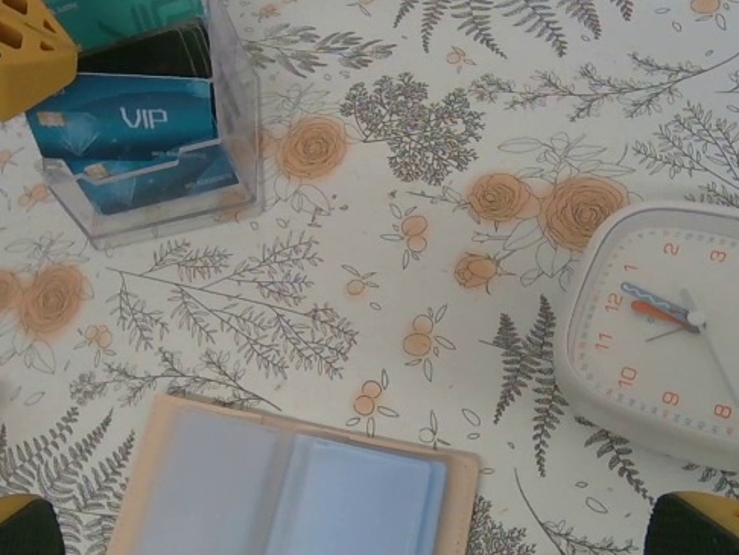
Between the card holder at column 282, row 551 and the table at column 365, row 262, the one lying at greater depth is the table.
The camera sees the spot at column 361, row 291 at a depth of 0.295m.
The range from the camera to the spot at column 516, row 206 is 0.293m.
